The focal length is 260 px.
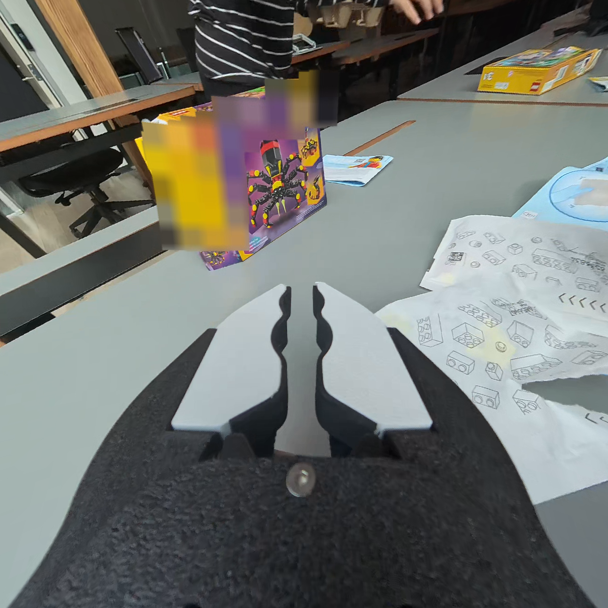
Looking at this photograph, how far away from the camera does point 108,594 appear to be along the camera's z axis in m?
0.04

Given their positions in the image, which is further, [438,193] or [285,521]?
[438,193]

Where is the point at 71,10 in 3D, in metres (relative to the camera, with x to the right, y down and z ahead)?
(-1.317, -1.661, 1.444)

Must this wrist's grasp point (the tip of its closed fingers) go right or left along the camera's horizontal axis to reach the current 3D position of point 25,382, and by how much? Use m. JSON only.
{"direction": "left", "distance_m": 0.250}

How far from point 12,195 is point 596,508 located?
414.4cm

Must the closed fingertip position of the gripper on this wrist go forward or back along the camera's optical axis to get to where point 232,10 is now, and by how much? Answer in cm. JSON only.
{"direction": "forward", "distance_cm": 65.0}

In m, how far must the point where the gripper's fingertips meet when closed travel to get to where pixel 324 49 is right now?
2.26

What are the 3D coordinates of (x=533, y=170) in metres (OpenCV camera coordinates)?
(0.317, -0.184, 0.352)

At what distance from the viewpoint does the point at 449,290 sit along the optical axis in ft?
0.64

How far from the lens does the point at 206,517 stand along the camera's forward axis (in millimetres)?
44

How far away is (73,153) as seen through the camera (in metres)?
1.16

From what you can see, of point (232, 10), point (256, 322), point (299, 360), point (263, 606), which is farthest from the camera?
point (232, 10)

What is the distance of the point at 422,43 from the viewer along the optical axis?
2313 millimetres

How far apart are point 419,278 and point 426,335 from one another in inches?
3.41

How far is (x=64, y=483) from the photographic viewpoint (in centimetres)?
16.8

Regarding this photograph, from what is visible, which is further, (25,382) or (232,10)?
(232,10)

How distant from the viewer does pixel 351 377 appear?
75 mm

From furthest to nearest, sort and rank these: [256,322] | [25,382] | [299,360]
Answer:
[25,382]
[299,360]
[256,322]

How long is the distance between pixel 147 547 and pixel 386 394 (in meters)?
0.06

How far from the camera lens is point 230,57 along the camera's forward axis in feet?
2.82

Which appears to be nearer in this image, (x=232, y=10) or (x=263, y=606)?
(x=263, y=606)

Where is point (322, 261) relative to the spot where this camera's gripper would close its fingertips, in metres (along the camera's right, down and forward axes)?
(0.021, -0.038, 0.142)

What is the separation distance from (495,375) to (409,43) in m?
3.25

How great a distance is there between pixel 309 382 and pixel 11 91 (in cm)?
256.5

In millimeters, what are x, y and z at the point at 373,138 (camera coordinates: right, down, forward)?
(146, -345, 533)

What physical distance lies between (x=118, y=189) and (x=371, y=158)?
316.5 centimetres

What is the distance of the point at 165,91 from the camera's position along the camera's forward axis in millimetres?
1335
